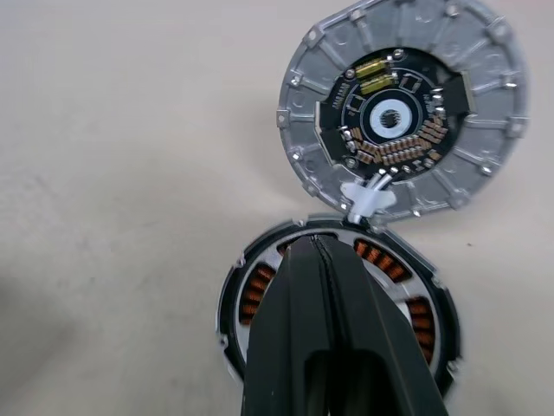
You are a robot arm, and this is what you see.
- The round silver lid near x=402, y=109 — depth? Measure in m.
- 0.134 m
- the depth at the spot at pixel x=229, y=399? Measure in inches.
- 5.3 in
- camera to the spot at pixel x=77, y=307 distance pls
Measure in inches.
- 6.3 in
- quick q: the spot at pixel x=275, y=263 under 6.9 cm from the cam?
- no
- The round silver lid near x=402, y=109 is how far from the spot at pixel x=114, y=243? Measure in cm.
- 15.6 cm
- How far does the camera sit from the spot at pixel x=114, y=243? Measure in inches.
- 7.2 in
